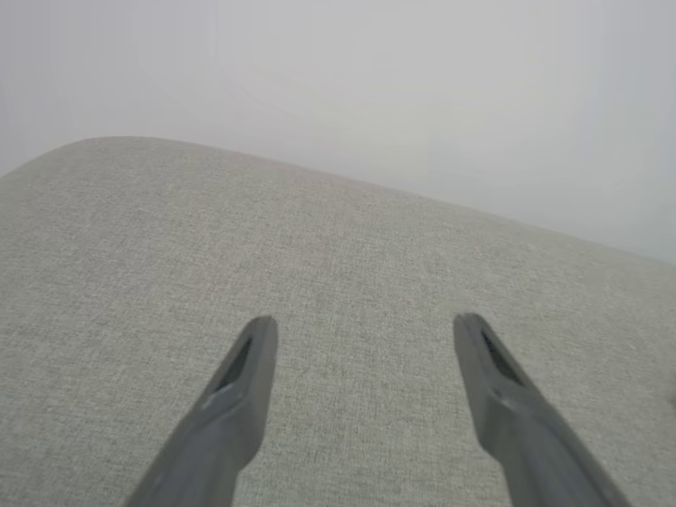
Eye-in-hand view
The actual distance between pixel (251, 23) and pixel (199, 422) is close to 20.0 inches.
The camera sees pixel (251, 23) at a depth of 19.3 inches.
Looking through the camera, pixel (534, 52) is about 18.7 inches away.
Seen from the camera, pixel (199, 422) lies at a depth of 2.9 inches.
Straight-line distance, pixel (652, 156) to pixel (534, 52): 8.2 inches.
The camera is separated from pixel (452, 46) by 18.9 inches.
